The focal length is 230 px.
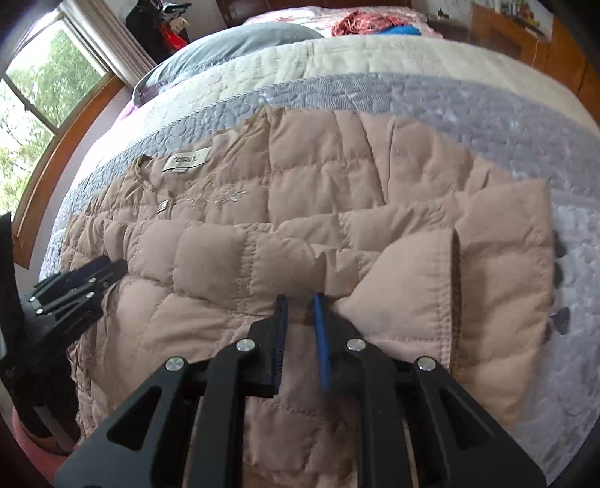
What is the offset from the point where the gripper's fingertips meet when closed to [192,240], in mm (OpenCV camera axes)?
(-67, -41, 2)

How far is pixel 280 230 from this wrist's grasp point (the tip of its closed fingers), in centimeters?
4.8

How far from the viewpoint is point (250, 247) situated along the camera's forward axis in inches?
4.81

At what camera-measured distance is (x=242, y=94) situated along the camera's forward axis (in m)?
0.234

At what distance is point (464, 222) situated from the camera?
0.340ft

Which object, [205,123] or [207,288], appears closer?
[207,288]

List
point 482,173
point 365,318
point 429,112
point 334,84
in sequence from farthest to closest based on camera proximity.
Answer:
point 334,84 → point 429,112 → point 482,173 → point 365,318

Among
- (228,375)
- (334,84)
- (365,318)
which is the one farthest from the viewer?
(334,84)

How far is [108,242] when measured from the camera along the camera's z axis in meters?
0.167

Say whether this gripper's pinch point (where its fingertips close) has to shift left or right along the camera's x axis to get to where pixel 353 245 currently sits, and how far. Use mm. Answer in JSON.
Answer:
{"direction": "right", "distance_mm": 28}

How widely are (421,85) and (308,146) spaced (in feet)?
0.476

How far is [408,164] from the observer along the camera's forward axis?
5.46 inches

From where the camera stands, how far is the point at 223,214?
0.540ft

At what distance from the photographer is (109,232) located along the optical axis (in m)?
0.168

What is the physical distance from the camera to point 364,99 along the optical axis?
0.570 feet

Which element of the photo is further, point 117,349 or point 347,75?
point 347,75

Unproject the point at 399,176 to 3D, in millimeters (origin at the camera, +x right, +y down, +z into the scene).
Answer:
(66, -46, 137)

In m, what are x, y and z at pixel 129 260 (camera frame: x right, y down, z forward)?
(-0.139, 0.011, 0.149)

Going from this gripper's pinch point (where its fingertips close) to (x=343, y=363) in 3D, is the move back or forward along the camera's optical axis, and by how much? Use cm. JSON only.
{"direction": "back", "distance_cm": 5.7}

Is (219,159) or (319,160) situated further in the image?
(219,159)

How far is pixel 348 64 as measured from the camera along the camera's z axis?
20.9cm

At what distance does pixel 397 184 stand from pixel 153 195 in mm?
228

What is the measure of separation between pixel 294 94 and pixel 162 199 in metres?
0.171

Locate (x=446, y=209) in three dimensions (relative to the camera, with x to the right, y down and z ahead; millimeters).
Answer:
(85, -22, 113)

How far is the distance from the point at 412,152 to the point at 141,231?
21.4cm

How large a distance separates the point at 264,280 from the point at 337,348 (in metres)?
0.054

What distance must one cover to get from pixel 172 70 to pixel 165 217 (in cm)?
75.5
